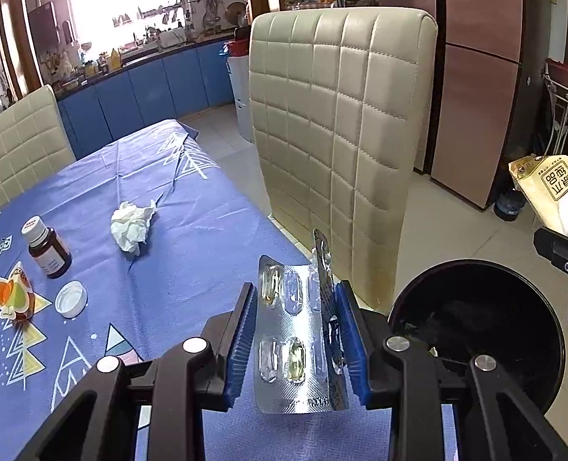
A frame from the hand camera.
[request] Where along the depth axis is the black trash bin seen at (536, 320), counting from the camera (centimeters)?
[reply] The black trash bin seen at (536, 320) sits about 24.9 cm away.
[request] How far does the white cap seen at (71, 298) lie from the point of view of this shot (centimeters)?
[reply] Its depth is about 23.7 cm.
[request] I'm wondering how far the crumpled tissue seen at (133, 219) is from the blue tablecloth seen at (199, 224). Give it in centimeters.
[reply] Estimated: 7.3 cm.
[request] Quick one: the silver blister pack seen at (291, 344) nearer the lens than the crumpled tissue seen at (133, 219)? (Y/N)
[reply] Y
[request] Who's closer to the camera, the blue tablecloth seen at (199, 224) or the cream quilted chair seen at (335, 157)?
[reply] Looks like the blue tablecloth.
